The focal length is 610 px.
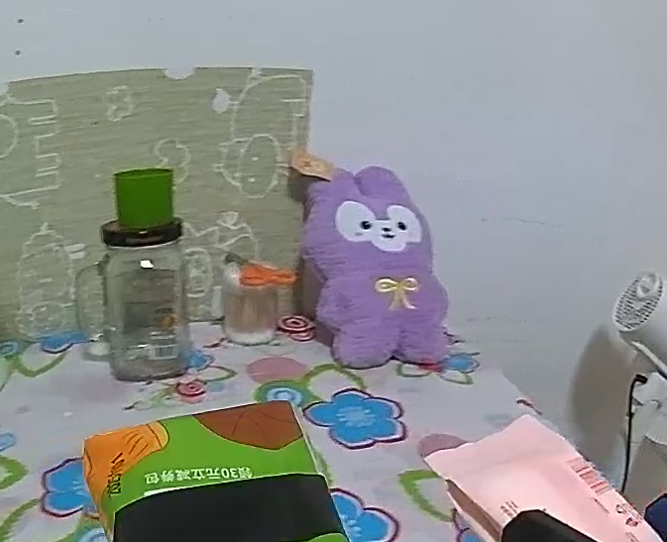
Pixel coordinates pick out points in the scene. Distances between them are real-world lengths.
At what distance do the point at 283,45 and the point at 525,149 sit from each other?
0.326 metres

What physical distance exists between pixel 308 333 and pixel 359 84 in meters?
0.287

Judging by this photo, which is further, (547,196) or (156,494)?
(547,196)

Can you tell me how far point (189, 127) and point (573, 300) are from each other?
0.572 metres

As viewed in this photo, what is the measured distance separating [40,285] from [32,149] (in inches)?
6.03

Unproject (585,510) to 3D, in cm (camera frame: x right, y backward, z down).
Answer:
(6.0, -12.6, 5.1)

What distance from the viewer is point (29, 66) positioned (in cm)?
55.3

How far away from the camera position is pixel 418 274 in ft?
2.010

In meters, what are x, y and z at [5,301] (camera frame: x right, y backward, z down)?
(-0.358, -0.607, 0.017)

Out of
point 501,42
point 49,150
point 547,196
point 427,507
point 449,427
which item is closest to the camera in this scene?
point 427,507

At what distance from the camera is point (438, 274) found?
76.8 cm

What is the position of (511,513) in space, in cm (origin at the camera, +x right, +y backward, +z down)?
(4.1, -12.4, 5.1)

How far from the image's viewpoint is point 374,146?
27.42 inches

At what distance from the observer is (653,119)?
80.3 centimetres

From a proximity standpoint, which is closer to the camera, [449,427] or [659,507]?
[659,507]

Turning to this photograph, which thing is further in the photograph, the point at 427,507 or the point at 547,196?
the point at 547,196

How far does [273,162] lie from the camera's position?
0.666m

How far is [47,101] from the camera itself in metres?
0.570

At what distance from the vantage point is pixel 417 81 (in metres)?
0.690

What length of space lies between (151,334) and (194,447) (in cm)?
41.3

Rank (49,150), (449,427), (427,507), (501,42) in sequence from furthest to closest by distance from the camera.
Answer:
(501,42) > (49,150) > (449,427) > (427,507)

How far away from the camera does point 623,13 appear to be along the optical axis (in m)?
0.739

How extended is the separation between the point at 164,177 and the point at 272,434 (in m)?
0.413
